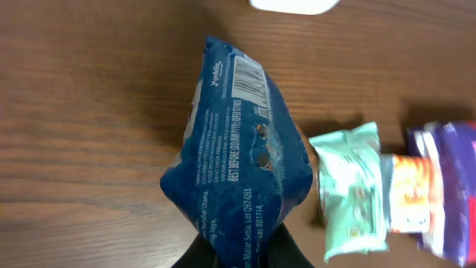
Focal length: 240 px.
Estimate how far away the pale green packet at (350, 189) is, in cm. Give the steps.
Actual size: about 10.6 cm
Edges: (343, 130), (358, 251)
Apparent size = sqrt((358 - 343)^2 + (251 - 130)^2) = 122 px
Depth = focal length * actual size / apparent size = 240 * 10.6 / 122 = 20.9 cm
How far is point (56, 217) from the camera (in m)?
0.176
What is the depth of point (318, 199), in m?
0.239
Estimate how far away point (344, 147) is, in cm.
21.0
